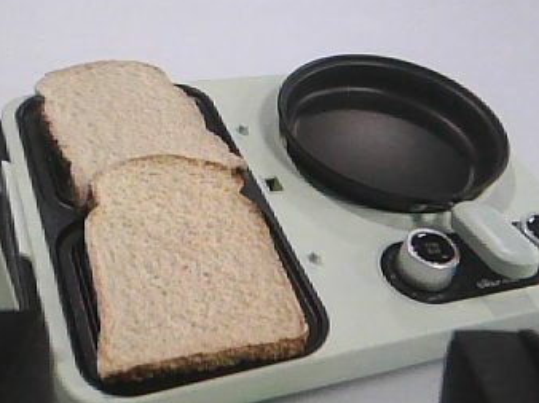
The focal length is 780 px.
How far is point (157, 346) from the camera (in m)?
0.384
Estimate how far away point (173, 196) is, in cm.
44.9
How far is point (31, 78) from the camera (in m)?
0.652
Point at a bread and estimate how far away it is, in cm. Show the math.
Pixel: (190, 279)
Edge pixels: (93, 275), (275, 250)
Apparent size = √((275 − 93)² + (275 − 250)²) = 184 px
Actual size ≈ 10.1 cm
Distance = focal length × actual size / apparent size = 780 × 10.1 / 184 = 42.8 cm
